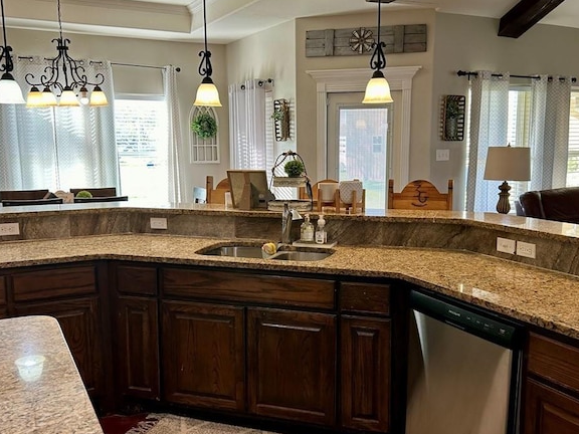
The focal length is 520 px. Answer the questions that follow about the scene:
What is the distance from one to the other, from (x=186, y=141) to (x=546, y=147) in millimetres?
4569

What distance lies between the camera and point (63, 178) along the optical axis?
20.4ft

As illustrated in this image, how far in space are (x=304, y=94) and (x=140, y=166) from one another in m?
2.45

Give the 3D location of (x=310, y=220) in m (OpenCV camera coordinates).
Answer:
(0.12, 0.02, 3.04)

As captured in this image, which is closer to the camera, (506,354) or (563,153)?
(506,354)

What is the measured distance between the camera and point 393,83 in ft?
17.7

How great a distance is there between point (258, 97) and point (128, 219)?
3290 mm

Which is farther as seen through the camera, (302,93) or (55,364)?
(302,93)

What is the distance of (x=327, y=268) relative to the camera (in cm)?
238

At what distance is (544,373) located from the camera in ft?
5.54

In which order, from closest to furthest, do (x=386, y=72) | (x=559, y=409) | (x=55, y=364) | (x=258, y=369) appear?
(x=55, y=364) < (x=559, y=409) < (x=258, y=369) < (x=386, y=72)

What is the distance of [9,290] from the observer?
2574 millimetres

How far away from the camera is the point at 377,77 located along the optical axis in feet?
10.6

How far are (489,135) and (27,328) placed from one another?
18.0 ft

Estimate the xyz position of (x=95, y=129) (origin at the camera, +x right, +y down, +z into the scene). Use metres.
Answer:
(-2.33, -1.06, 6.31)

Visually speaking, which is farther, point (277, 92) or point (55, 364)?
point (277, 92)

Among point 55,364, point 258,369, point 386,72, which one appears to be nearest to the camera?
point 55,364

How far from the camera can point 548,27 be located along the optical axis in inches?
237

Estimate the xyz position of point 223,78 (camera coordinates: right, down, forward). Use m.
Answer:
(-0.90, -1.89, 7.15)

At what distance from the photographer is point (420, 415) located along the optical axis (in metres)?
2.28

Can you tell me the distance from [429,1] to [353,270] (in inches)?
151

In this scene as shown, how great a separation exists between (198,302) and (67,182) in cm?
430

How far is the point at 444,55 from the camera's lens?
17.8 ft
